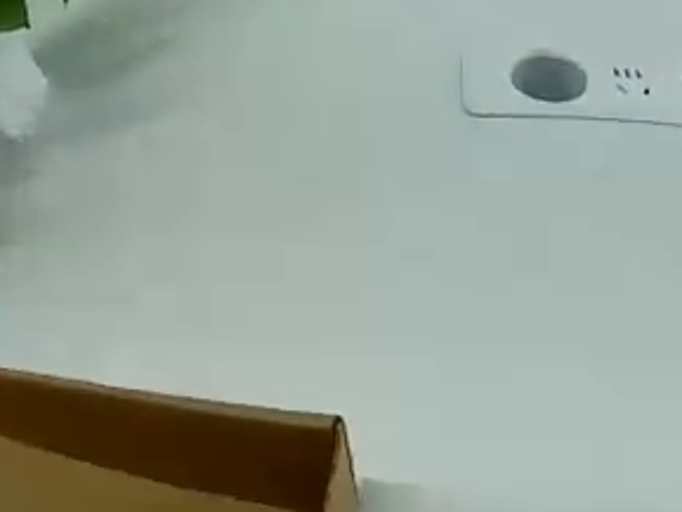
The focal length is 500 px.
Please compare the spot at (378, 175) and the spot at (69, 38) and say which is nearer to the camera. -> spot at (378, 175)
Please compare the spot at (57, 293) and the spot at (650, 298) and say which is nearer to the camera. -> spot at (650, 298)
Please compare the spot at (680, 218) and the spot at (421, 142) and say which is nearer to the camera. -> spot at (680, 218)
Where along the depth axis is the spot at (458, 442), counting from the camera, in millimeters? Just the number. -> 155
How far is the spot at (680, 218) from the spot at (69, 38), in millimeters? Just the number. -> 620
